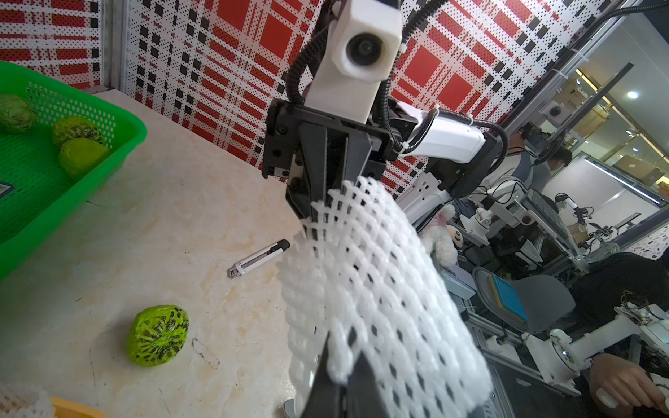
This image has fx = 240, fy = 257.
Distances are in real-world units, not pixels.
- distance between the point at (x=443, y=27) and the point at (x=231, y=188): 65.8 centimetres.
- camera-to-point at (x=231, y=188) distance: 66.3 centimetres.
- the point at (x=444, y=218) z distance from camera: 92.3 centimetres.
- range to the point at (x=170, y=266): 45.2 centimetres.
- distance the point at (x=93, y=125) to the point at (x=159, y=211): 19.5 centimetres.
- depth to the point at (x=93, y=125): 49.2 centimetres.
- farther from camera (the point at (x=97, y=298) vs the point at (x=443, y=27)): The point at (x=443, y=27).
